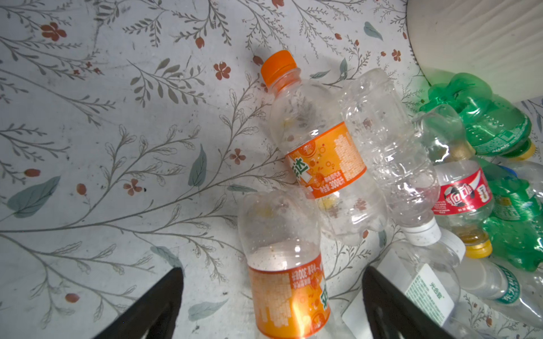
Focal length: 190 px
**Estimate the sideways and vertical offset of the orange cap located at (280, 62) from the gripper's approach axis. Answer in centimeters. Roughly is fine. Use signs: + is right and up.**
(1, 9)

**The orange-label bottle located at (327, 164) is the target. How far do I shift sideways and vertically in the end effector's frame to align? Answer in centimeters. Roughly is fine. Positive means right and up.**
(4, 3)

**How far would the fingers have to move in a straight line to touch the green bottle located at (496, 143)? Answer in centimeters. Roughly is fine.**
31

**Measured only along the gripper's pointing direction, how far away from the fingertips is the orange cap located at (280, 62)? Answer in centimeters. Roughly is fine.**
11

